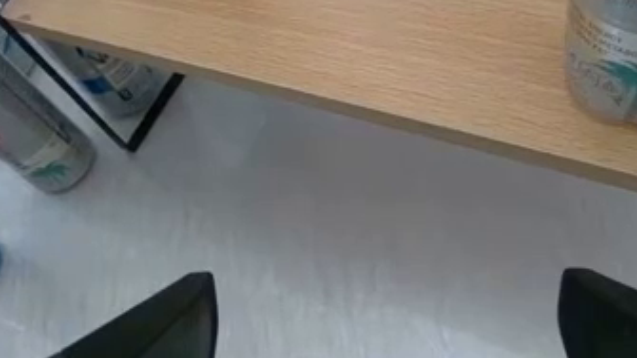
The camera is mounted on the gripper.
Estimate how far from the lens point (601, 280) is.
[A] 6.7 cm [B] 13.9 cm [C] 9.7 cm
[C]

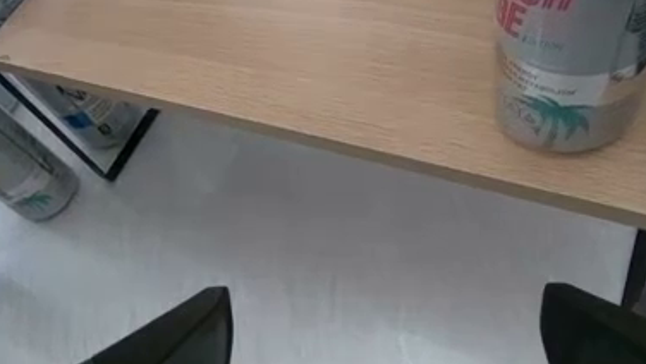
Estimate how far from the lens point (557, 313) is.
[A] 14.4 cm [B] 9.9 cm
[B]

